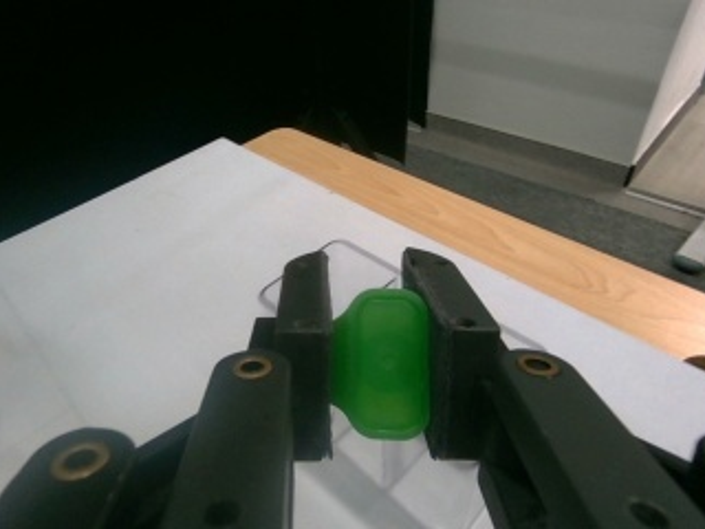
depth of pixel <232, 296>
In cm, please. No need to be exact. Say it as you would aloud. Thirty-nine centimetres
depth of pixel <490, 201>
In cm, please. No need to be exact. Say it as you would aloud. One hundred sixty-seven centimetres
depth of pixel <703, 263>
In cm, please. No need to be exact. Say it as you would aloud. One hundred thirty-three centimetres
